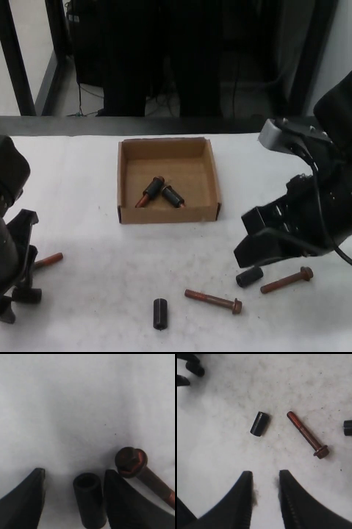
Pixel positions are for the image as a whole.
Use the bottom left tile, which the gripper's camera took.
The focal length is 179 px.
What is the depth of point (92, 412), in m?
0.111
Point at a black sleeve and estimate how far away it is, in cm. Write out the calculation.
Pixel: (89, 499)
Opposite edges: (77, 503), (103, 499)
Size in the image = sqrt((103 - 77)^2 + (503 - 499)^2) = 26 px
Actual size: about 1.7 cm
Distance from the camera = focal length * actual size / size in the image = 179 * 1.7 / 26 = 11.7 cm
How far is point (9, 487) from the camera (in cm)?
12.7
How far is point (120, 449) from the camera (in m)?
0.121
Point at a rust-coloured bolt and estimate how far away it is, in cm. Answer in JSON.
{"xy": [150, 479], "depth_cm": 11.5}
